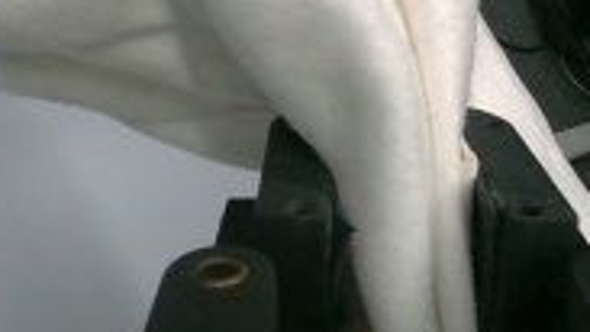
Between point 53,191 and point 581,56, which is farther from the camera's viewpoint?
point 581,56

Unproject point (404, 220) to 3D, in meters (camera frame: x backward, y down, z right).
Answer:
(-0.084, 0.006, 0.013)

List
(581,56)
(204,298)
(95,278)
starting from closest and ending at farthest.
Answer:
(204,298)
(95,278)
(581,56)

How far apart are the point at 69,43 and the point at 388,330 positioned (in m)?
0.055

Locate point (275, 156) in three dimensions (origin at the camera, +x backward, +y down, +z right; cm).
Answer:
(-9.1, -0.1, -0.2)

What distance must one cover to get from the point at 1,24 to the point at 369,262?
0.055 metres

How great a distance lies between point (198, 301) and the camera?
6.6 centimetres

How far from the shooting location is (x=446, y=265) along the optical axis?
86mm

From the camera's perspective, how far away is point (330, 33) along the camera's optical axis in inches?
3.24

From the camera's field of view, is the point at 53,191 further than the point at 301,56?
Yes

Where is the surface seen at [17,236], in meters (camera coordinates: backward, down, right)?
(-0.261, 0.025, -0.100)

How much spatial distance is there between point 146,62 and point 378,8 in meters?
0.033

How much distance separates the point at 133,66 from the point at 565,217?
5.9cm

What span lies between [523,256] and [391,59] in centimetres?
2.7

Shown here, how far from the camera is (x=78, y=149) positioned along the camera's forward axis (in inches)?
11.30

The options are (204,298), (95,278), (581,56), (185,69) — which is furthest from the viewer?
(581,56)

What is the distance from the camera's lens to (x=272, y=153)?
0.092 meters

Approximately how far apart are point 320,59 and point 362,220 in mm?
20

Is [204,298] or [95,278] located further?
[95,278]

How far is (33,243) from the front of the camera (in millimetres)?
263

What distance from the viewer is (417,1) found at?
0.088m

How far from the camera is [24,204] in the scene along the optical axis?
0.267 meters

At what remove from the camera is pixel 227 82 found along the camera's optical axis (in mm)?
97
